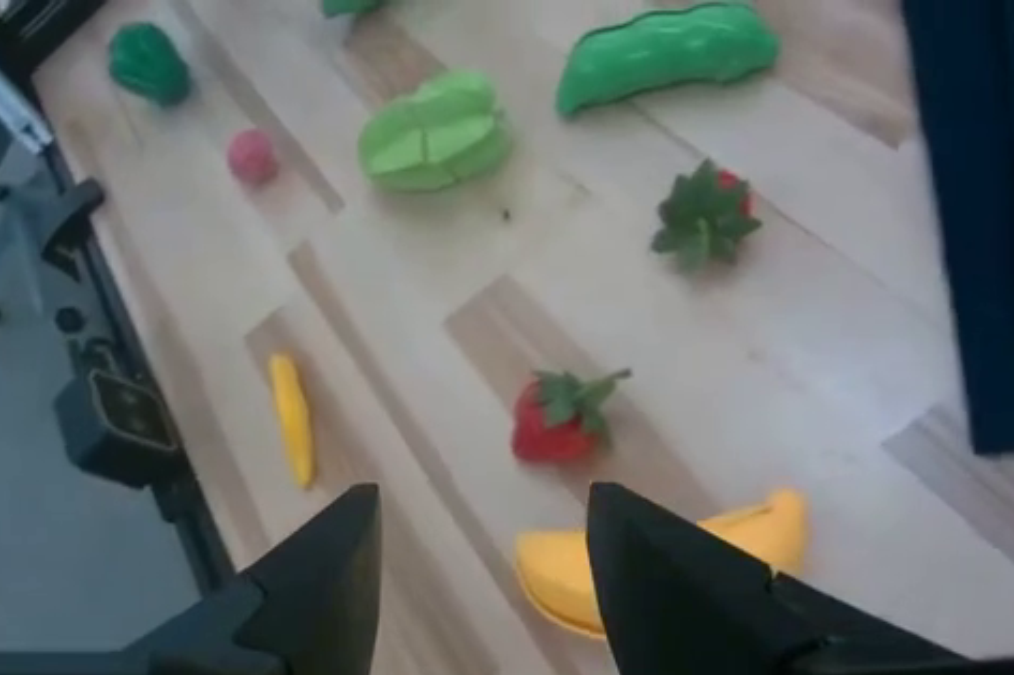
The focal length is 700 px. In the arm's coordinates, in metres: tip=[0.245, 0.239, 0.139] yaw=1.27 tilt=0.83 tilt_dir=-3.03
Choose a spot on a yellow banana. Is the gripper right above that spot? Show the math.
Yellow banana: at (558, 573)
Spot straight below the gripper: (633, 602)
Error right in the picture ~ -0.020 m
Error up in the picture ~ 0.008 m
Picture right, in the arm's axes = (cos(yaw), sin(yaw)) = (cos(1.27), sin(1.27)) = (0.296, 0.955)
Picture up, in the arm's axes = (-sin(yaw), cos(yaw)) = (-0.955, 0.296)
Move = error right * picture right + error up * picture up = -0.020 * (0.296, 0.955) + 0.008 * (-0.955, 0.296) = (-0.014, -0.017) m
Goal = tip + move = (0.245, 0.239) + (-0.014, -0.017) = (0.231, 0.222) m
Length of the move = sqrt((-0.014)**2 + (-0.017)**2) = 0.022 m
Lined up (within 0.02 m)? 0.022 >= 0.02, so no
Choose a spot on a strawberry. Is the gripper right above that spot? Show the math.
Strawberry: at (564, 416)
Spot straight below the gripper: (633, 602)
Error right in the picture ~ -0.014 m
Error up in the picture ~ 0.061 m
Picture right, in the arm's axes = (cos(yaw), sin(yaw)) = (cos(1.27), sin(1.27)) = (0.296, 0.955)
Picture up, in the arm's axes = (-sin(yaw), cos(yaw)) = (-0.955, 0.296)
Move = error right * picture right + error up * picture up = -0.014 * (0.296, 0.955) + 0.061 * (-0.955, 0.296) = (-0.062, 0.005) m
Goal = tip + move = (0.245, 0.239) + (-0.062, 0.005) = (0.183, 0.244) m
Length of the move = sqrt((-0.062)**2 + 0.005**2) = 0.062 m
Lined up (within 0.02 m)? 0.062 >= 0.02, so no
